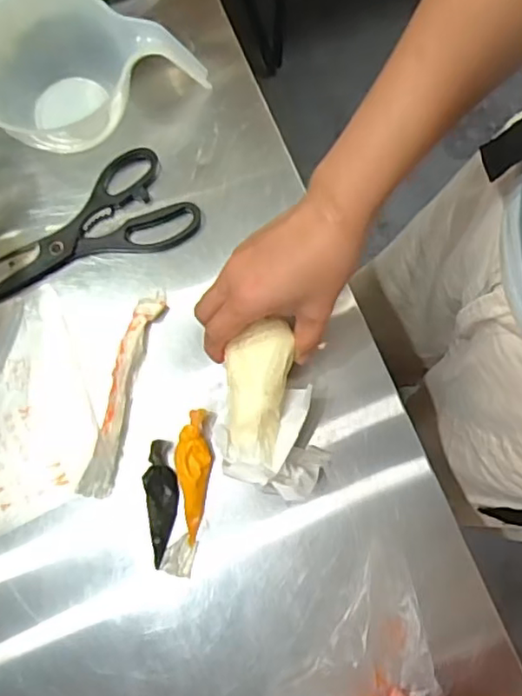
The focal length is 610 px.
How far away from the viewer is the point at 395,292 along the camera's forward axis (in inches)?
26.73

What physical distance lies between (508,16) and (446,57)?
34 millimetres

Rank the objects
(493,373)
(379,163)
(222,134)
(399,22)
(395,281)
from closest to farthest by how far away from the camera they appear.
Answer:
(379,163) → (493,373) → (222,134) → (395,281) → (399,22)

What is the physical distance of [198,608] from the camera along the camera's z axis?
44.7cm

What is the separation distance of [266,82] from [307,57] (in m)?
0.129

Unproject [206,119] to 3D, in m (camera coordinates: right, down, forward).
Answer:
(-0.047, -0.198, 0.530)

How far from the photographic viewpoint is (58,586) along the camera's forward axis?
18.37 inches

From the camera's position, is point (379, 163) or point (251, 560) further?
point (251, 560)

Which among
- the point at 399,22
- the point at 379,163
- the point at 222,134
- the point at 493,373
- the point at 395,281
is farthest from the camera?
the point at 399,22

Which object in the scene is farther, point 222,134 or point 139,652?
point 222,134

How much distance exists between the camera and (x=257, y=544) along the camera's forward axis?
0.454 metres

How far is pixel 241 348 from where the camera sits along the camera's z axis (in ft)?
1.370

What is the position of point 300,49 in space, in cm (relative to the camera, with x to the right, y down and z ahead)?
(10.1, -74.6, 151.5)

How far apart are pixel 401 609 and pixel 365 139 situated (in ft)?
1.056

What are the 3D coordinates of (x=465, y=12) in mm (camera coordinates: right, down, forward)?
(102, -168, 301)

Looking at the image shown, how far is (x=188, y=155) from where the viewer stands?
1.708 ft

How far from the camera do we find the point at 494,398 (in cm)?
43.2

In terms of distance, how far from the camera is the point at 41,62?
0.520 metres

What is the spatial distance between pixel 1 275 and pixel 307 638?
367mm

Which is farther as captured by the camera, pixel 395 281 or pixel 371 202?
pixel 395 281

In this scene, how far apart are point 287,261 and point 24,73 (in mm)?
319

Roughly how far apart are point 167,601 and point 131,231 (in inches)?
11.34

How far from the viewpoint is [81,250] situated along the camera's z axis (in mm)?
497
